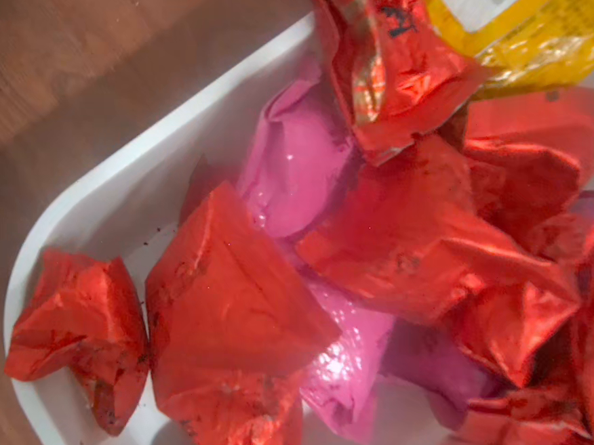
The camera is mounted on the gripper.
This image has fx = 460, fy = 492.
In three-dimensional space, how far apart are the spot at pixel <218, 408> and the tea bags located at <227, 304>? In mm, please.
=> Somewhere around 34 millimetres.
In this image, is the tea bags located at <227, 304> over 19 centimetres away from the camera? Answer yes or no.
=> no
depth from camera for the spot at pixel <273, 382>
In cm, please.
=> It's 14.1 centimetres away.
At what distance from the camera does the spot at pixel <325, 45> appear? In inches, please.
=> Looks like 5.9 inches.
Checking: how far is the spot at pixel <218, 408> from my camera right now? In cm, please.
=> 14.2 centimetres from the camera.
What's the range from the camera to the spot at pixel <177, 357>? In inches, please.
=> The depth is 5.3 inches.
